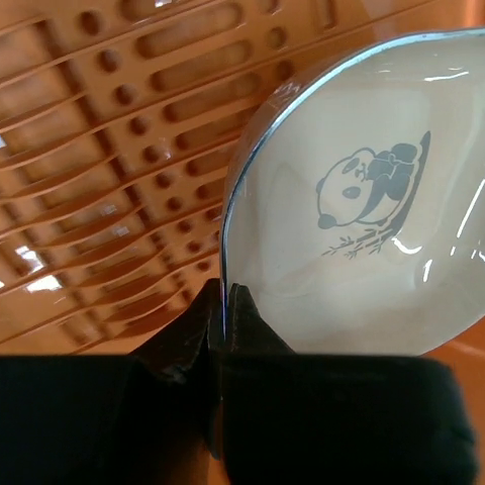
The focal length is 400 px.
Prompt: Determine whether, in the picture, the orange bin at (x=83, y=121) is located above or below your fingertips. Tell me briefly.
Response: The orange bin at (x=83, y=121) appears above the fingertips in the picture.

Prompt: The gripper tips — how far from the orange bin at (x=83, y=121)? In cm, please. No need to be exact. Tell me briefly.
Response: Distance from the claw tips to the orange bin at (x=83, y=121) is estimated at 11 cm.

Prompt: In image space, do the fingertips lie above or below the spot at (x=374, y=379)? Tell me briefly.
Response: The fingertips appear above the spot at (x=374, y=379) in the image.

